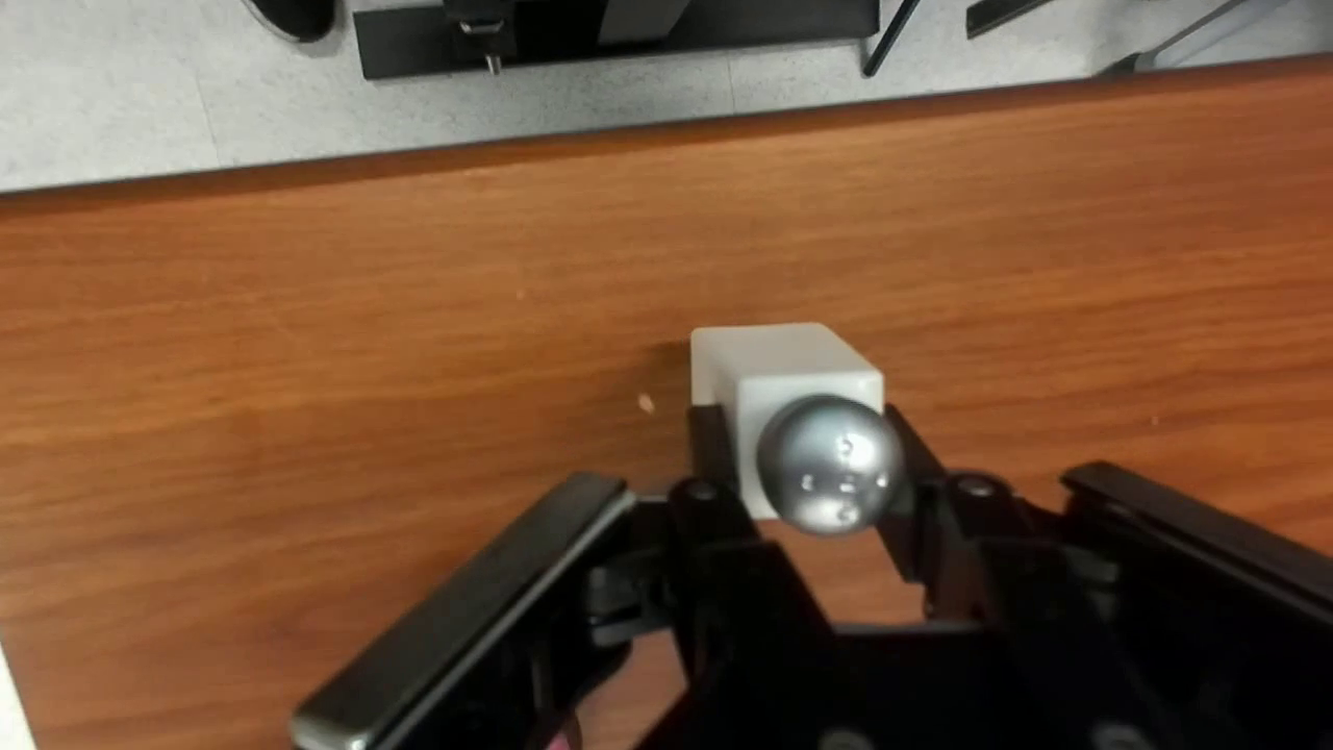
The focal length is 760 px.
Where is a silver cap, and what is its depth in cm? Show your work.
Pixel: (830, 465)
Edges: (816, 396), (846, 531)
Size in the image = √((846 − 816)² + (531 − 396)²) = 138 px
True size ≈ 2.6 cm
Distance from the camera = focal length × true size / size in the image = 760 × 2.6 / 138 = 14.3 cm
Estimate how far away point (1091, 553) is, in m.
0.117
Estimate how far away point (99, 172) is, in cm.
90.1
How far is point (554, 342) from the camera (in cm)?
22.0
